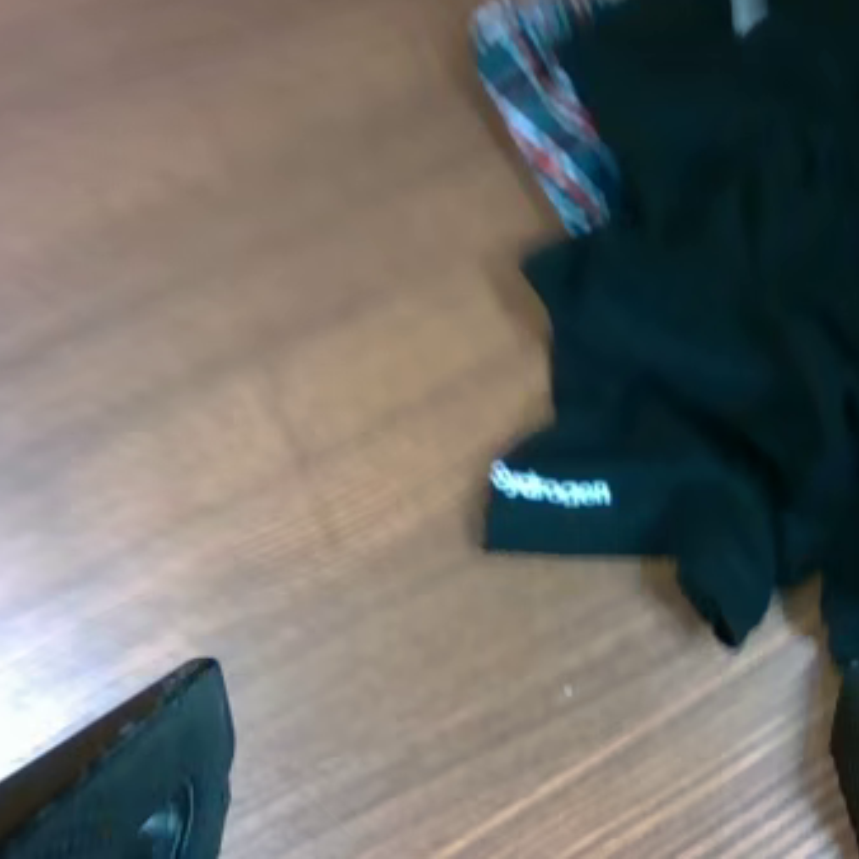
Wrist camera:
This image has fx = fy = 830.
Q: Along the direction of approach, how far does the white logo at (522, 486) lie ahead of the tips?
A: The remaining forward travel before the fingers are even with the white logo at (522, 486) is 23.1 cm.
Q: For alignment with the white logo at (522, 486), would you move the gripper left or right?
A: For alignment with the white logo at (522, 486), the direction of travel is left.
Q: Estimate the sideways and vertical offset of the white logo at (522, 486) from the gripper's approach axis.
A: Aligning the claw with the white logo at (522, 486) in the tool frame takes 1.4 cm left and 10.8 cm down.
